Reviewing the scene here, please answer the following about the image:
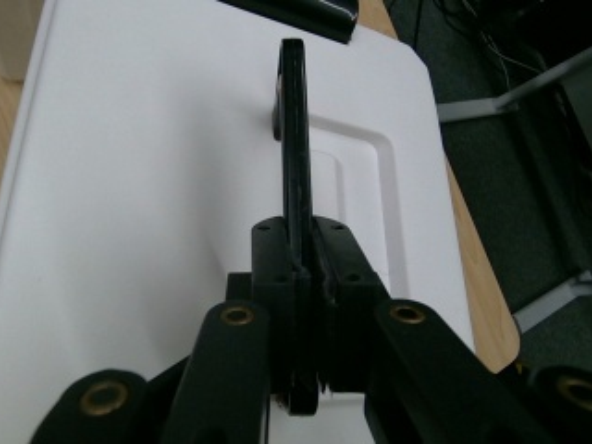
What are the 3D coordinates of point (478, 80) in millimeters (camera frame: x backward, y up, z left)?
(-1602, 544, -695)

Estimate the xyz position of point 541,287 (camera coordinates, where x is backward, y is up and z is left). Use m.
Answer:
(-1.522, -0.238, -0.878)

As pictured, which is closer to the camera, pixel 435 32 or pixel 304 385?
pixel 304 385

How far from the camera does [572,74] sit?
4.545 ft

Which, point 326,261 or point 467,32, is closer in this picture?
point 326,261

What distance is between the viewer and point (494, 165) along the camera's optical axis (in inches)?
60.80

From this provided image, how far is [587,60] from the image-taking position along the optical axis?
4.397 ft

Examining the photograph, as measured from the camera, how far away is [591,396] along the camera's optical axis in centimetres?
5.9

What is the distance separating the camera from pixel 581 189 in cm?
179.6

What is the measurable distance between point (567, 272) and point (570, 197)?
33.6 cm

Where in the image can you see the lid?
[148,185]

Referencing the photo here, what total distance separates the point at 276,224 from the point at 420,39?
1594 mm

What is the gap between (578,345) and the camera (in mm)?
1527

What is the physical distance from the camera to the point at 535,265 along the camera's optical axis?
5.034ft

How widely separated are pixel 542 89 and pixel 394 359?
1.698 m

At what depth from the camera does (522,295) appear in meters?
1.465

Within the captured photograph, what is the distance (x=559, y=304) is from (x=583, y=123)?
0.634 meters

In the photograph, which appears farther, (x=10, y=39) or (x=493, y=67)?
(x=493, y=67)
